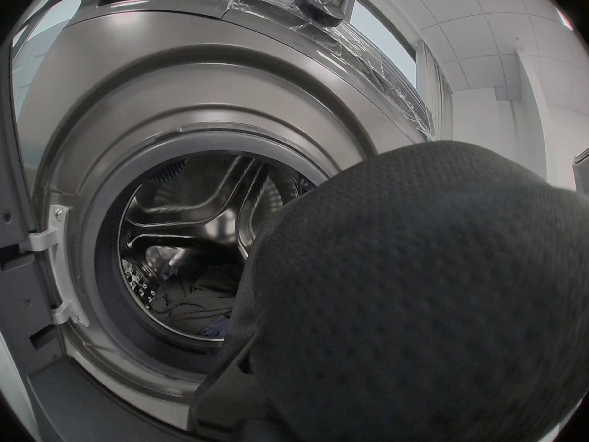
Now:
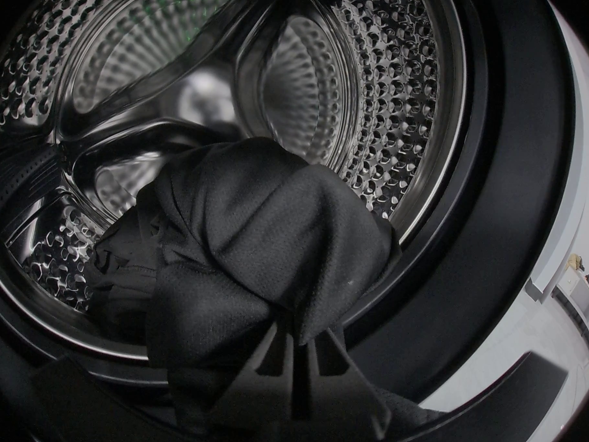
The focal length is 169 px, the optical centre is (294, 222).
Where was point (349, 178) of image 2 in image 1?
hidden
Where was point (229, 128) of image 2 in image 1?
[232, 244]
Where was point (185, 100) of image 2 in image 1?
[211, 227]
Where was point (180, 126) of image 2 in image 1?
[207, 240]
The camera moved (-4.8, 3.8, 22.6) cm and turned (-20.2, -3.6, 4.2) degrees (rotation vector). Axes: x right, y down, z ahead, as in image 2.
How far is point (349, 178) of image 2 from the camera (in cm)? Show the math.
Match in image 1: hidden, so can't triangulate
Estimated depth: about 29.2 cm
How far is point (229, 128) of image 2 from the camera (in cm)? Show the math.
Match in image 1: (232, 244)
Lens distortion: too large to triangulate
Estimated depth: about 19.1 cm
